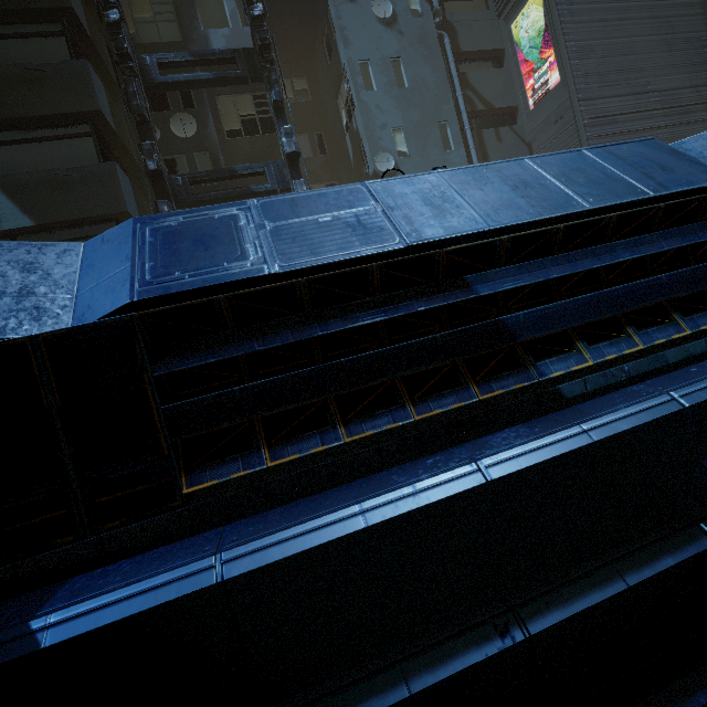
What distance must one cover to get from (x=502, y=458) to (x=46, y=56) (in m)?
15.9

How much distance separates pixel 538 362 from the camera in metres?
2.67

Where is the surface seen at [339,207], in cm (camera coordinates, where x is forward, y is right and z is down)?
(278, -11, -115)

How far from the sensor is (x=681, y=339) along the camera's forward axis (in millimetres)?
3139

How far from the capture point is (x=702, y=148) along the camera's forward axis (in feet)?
12.7

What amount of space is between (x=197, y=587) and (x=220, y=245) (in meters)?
2.02

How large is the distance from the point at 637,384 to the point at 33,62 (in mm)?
16259

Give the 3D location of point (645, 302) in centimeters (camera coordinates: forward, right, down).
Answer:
(283, 234, -41)

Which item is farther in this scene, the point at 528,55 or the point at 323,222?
the point at 528,55

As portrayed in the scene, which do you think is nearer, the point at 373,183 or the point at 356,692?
the point at 356,692

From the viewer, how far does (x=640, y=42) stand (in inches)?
648

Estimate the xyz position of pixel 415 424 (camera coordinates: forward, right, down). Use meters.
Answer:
(2.58, 0.46, 0.52)

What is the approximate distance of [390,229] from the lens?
103 inches

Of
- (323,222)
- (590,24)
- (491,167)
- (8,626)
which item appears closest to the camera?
(8,626)

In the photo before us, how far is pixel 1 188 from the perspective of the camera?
973 centimetres

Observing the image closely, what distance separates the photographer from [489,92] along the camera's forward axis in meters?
18.1

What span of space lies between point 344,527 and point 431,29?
21189 mm

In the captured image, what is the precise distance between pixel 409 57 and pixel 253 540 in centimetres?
1990

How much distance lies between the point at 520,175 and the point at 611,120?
736 inches

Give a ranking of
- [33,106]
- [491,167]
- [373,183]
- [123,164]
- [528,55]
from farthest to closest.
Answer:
1. [528,55]
2. [123,164]
3. [33,106]
4. [491,167]
5. [373,183]

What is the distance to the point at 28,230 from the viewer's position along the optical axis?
10039 mm

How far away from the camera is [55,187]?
1000 cm

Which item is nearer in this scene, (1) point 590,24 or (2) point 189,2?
(2) point 189,2
